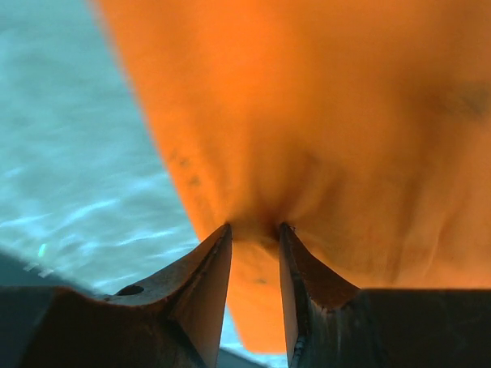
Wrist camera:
Question: from the fingertips, is the orange cloth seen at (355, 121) under 0.1 m away
(yes/no)
Answer: Yes

